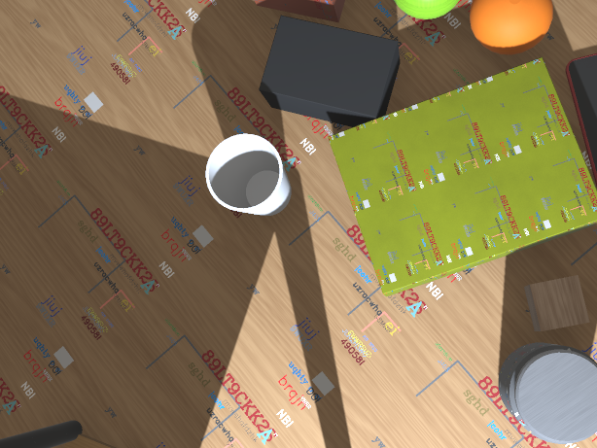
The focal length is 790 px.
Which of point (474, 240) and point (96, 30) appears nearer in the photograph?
point (474, 240)

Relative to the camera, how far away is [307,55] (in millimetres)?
763

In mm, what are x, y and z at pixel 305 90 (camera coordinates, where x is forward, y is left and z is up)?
(759, -7, 129)

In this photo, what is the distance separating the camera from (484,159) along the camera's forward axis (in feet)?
2.376

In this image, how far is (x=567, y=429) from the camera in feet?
2.031

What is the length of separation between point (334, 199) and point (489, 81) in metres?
0.193

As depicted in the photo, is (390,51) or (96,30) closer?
(390,51)

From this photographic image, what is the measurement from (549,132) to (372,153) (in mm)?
162

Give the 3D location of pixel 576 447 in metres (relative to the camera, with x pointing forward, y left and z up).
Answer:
(0.740, -0.262, -0.211)

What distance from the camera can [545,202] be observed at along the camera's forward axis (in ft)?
2.331

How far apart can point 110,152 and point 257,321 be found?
246 millimetres

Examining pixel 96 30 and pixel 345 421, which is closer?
pixel 345 421

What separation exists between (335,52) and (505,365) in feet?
1.105

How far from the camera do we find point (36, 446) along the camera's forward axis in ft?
2.376

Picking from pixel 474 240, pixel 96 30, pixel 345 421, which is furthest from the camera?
pixel 96 30

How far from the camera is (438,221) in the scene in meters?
0.724

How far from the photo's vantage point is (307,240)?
0.807 metres

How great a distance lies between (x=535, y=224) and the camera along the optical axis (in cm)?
71.0

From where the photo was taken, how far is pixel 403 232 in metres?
0.728

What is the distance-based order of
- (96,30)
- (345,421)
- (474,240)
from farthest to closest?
(96,30) → (345,421) → (474,240)

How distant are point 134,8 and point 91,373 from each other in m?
0.401

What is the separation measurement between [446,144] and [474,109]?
0.041 meters

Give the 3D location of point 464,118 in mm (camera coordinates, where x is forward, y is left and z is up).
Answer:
(732, -154, 99)
